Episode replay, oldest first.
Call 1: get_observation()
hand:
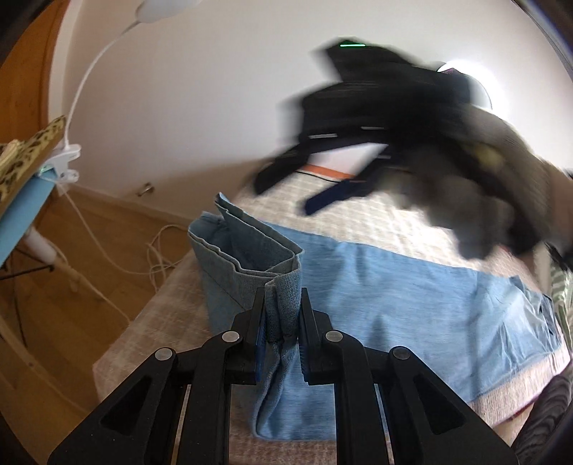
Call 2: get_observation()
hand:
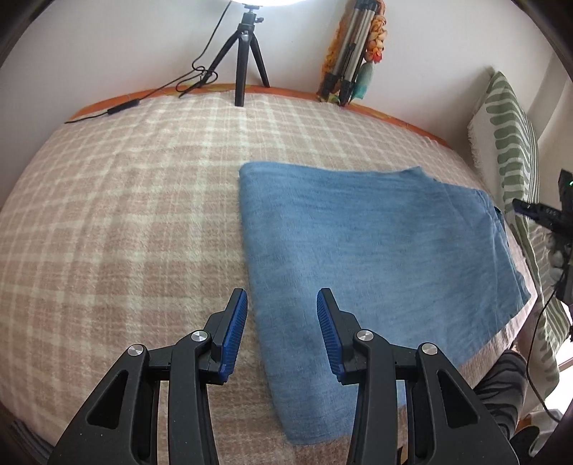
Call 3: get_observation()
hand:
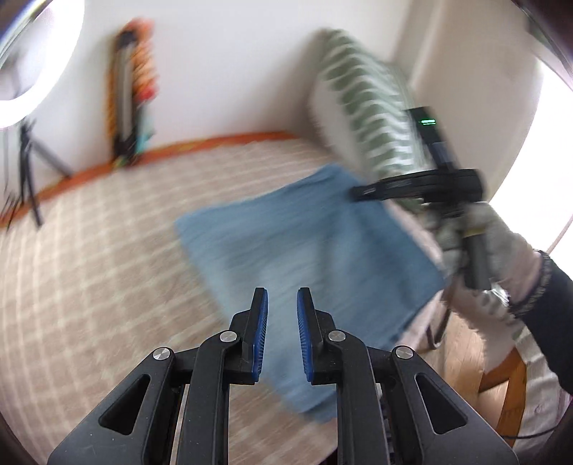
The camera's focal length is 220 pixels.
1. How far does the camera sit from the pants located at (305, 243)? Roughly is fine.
31 cm
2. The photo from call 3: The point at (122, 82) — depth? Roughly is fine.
24 cm
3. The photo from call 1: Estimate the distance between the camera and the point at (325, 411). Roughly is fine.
12 cm
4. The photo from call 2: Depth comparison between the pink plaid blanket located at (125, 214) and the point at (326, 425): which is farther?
the pink plaid blanket located at (125, 214)
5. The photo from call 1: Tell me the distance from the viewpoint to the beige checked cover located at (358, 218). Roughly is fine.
38 cm
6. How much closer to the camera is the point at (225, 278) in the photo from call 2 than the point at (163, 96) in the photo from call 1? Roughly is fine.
38 cm
